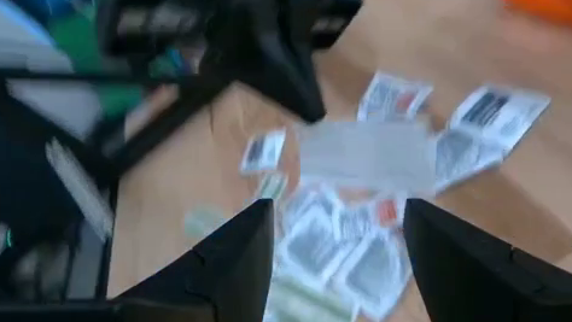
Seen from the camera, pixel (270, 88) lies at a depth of 23.1 centimeters.
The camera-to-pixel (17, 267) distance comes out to 66.9 centimeters.
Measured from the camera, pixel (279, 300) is 30.9 centimeters away.
